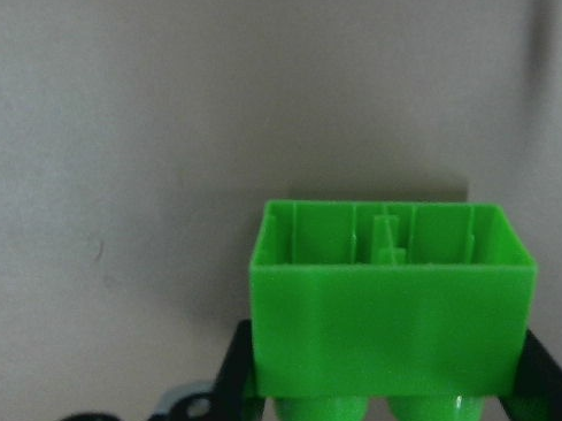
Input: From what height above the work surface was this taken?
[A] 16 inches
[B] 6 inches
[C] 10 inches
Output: B
